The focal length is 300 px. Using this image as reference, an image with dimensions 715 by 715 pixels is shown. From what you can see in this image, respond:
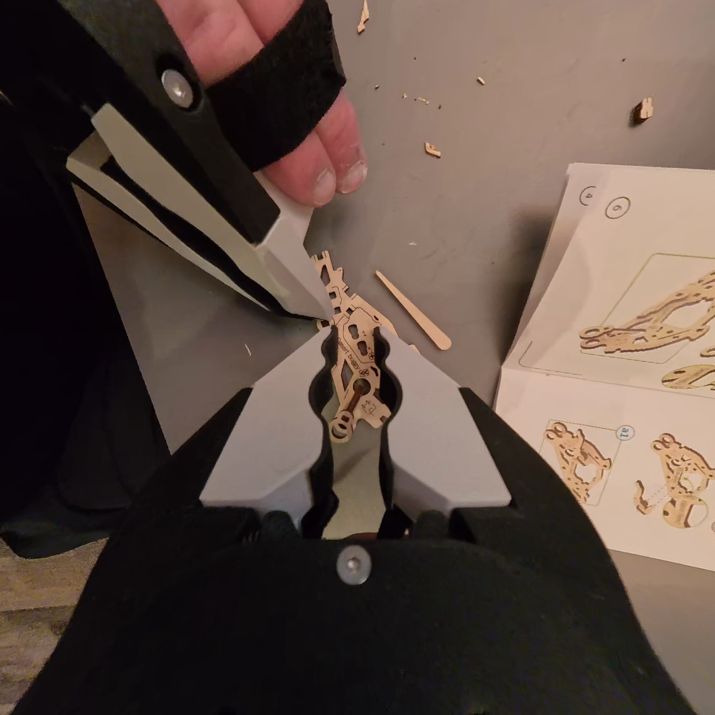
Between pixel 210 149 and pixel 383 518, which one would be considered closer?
pixel 210 149

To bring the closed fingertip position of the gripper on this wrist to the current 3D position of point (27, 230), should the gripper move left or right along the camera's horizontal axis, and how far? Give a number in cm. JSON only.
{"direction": "left", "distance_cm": 18.9}

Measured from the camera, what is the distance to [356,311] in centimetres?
15.9

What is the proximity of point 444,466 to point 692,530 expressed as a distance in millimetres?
179

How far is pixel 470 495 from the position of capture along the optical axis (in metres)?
0.064

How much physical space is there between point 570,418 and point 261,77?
18.0 centimetres

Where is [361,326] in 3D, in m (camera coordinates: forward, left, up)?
(0.160, -0.002, 0.017)

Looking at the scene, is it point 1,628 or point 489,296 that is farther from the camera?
point 1,628

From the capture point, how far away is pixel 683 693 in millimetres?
168

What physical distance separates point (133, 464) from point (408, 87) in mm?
294

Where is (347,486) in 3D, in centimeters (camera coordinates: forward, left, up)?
(17.8, 0.6, -7.7)

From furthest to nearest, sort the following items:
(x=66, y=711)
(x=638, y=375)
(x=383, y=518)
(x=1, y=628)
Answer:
(x=1, y=628) > (x=383, y=518) > (x=638, y=375) > (x=66, y=711)

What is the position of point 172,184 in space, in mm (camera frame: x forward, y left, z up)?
(79, 49, 45)

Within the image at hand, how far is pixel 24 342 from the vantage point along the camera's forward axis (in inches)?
6.78

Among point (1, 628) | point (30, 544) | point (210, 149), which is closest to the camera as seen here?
point (210, 149)

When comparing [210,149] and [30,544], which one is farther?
[30,544]

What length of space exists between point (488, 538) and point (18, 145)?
28.7 cm

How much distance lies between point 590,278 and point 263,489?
0.129 meters

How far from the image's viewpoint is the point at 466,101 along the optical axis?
13.5 cm

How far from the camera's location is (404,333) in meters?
0.158

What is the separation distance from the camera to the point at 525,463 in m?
0.071

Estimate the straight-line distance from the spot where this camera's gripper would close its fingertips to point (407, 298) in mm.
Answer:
30

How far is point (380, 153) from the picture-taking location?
144mm

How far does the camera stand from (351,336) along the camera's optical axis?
162 millimetres

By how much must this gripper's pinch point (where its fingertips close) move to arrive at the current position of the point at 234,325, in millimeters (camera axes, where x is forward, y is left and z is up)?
(18, 70, 3)

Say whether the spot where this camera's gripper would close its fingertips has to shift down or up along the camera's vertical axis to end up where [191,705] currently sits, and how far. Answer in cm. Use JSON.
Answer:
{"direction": "down", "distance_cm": 5.7}

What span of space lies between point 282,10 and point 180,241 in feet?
0.254
